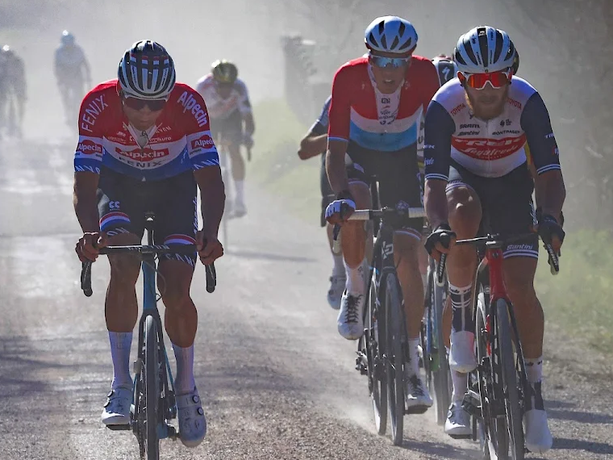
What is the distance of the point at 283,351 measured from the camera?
21.3 m

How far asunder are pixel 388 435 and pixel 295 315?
8929 mm

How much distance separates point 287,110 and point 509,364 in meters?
48.2

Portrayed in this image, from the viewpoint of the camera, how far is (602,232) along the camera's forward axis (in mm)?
29029

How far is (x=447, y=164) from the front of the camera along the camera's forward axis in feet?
44.1

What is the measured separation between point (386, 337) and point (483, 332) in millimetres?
2145

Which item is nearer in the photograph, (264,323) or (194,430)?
(194,430)

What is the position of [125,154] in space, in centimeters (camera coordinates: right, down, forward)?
(-99, -41, 1358)

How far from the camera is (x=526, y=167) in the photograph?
13799 mm

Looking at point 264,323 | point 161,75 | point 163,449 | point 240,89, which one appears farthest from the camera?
point 240,89

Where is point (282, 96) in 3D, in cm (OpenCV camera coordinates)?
(-71, -398, 7424)

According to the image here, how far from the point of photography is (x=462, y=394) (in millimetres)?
14102

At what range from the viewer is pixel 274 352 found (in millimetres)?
21222

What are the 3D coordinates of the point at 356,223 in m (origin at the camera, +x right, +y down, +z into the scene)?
(0.34, -0.05, 16.86)

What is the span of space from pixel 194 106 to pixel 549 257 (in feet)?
7.21

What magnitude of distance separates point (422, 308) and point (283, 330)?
7.54 metres

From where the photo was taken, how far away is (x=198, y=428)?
13283 mm

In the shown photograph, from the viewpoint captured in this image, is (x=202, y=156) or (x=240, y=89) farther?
(x=240, y=89)

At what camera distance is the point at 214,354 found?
20845 millimetres

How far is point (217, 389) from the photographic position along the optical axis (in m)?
18.3

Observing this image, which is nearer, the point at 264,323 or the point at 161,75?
the point at 161,75

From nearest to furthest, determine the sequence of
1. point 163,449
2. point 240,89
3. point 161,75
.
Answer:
point 161,75 < point 163,449 < point 240,89

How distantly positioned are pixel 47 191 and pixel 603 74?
1878cm
